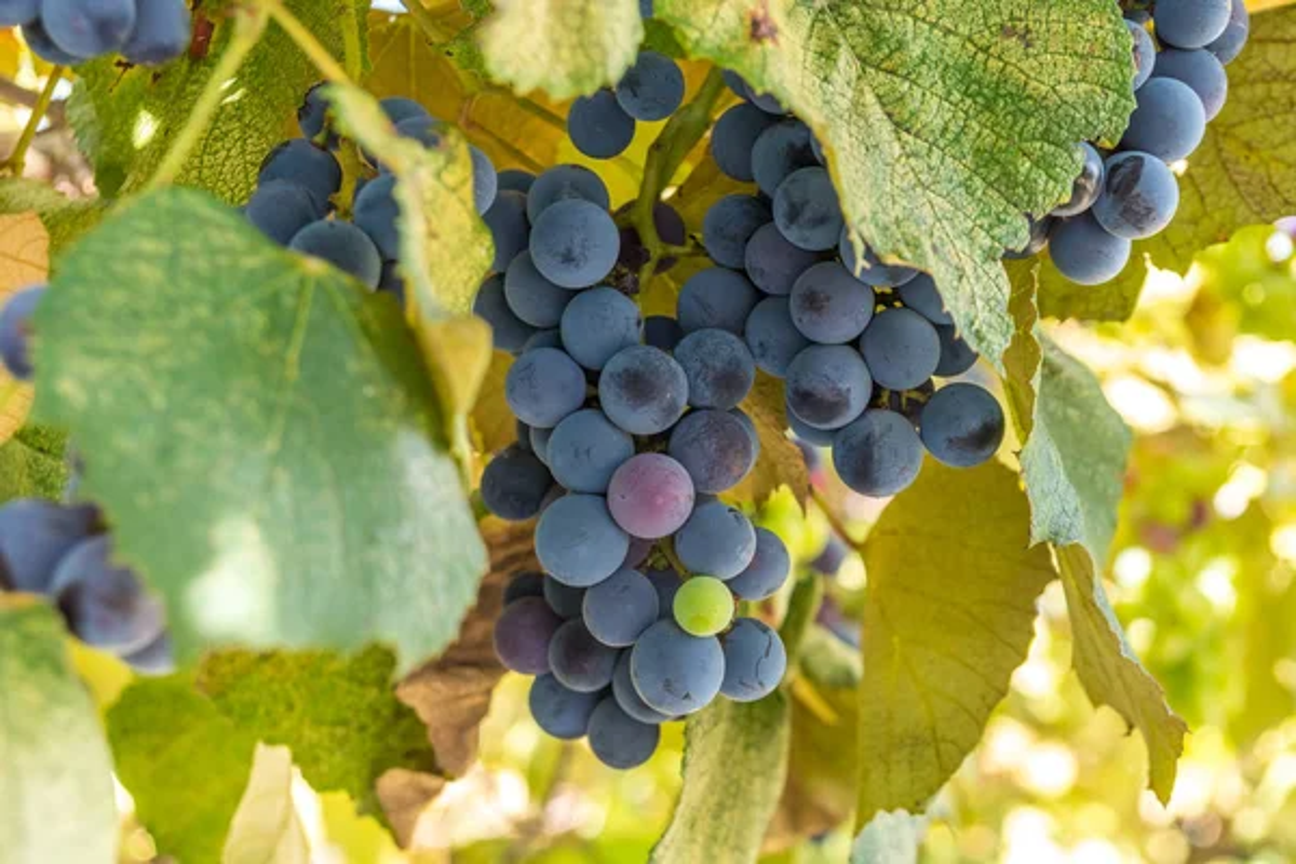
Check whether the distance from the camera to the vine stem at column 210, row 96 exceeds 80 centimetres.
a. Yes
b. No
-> b.
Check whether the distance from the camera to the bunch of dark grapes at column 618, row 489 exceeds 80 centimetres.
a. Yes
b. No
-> b.
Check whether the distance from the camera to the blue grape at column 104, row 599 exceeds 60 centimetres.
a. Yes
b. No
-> b.
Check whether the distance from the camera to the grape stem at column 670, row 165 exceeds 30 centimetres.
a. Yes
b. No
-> a.
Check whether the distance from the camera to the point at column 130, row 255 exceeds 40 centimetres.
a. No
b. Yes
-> a.
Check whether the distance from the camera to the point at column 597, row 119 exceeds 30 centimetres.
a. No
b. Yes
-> b.
